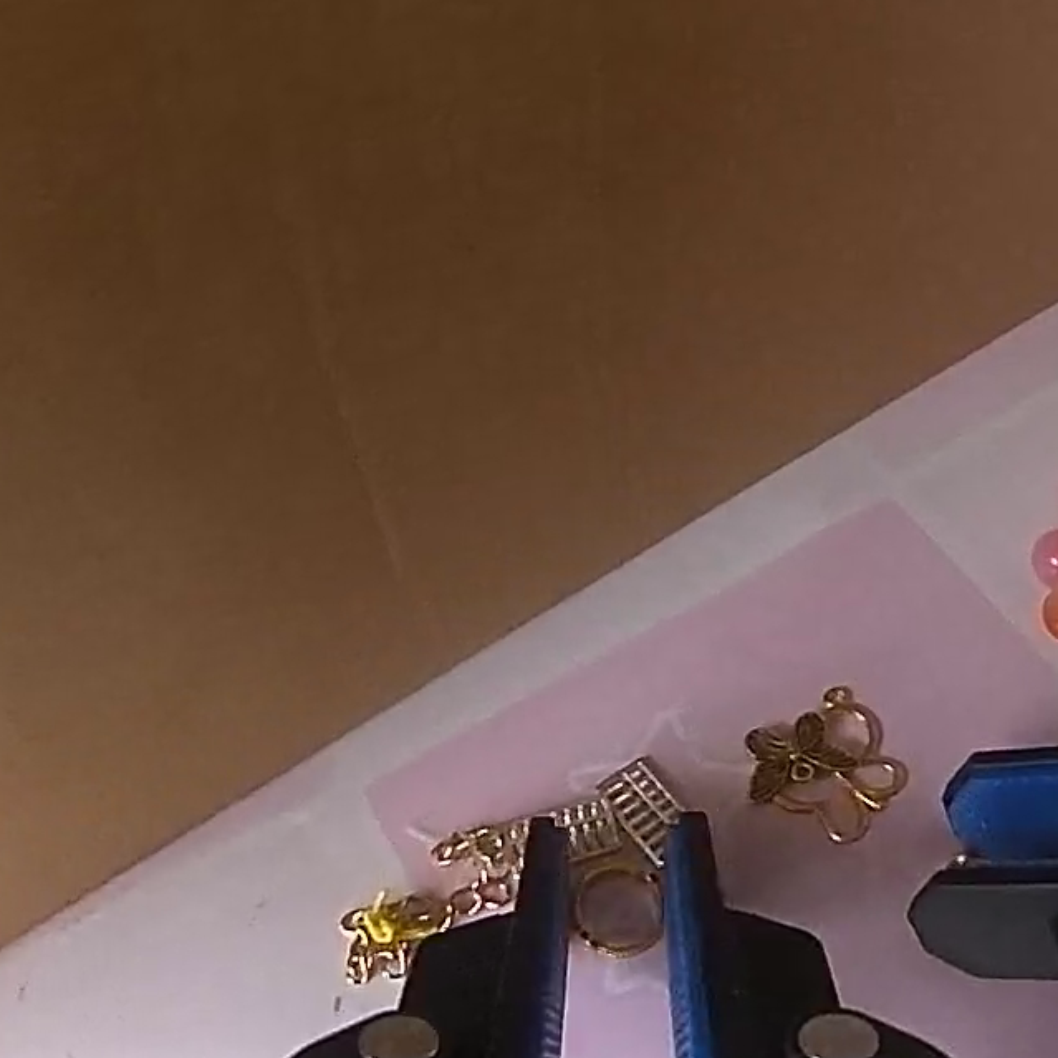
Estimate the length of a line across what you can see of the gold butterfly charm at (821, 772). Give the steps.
Physical span: about 1.9 cm
Edges: (793, 720), (858, 839)
Span in pixels = sqrt((858 - 793)^2 + (839 - 720)^2) = 136 px
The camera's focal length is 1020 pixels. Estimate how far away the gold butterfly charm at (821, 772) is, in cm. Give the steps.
Distance from the camera = focal length * physical span / span in pixels = 1020 * 1.9 / 136 = 14.2 cm
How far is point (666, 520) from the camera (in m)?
0.150
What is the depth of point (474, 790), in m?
0.133
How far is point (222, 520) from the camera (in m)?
0.095
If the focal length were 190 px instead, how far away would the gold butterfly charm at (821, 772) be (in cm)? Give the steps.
Distance from the camera = focal length * physical span / span in pixels = 190 * 1.9 / 136 = 2.7 cm
